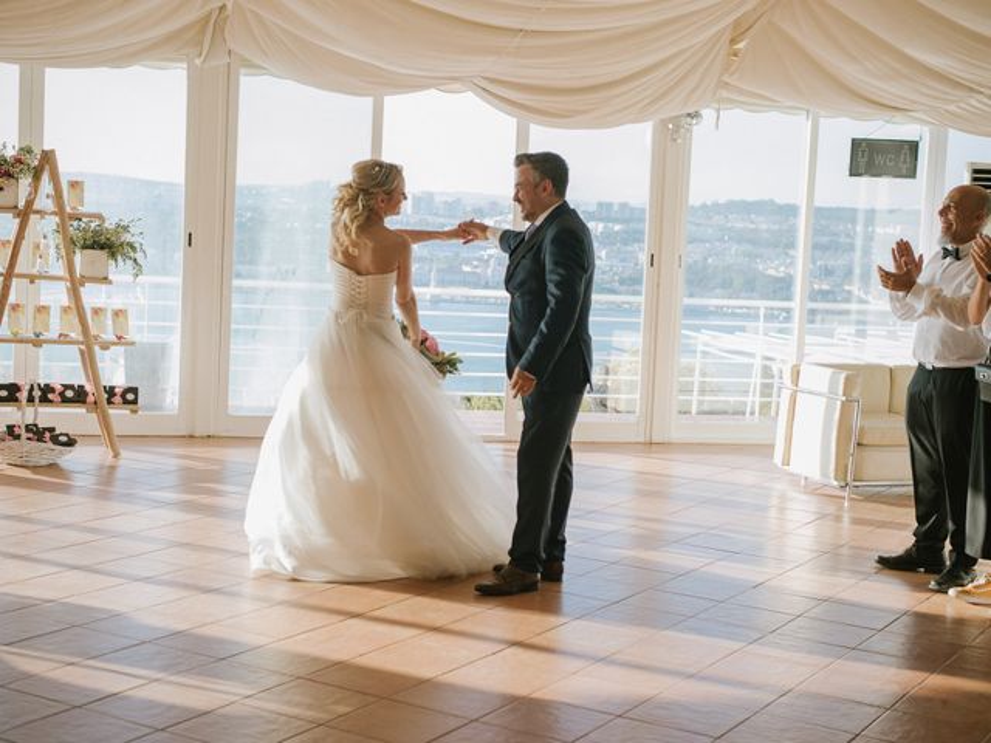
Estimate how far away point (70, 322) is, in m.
8.328
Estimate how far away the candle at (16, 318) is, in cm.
822.7
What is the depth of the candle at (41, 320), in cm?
823.4
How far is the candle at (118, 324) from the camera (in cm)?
852.7
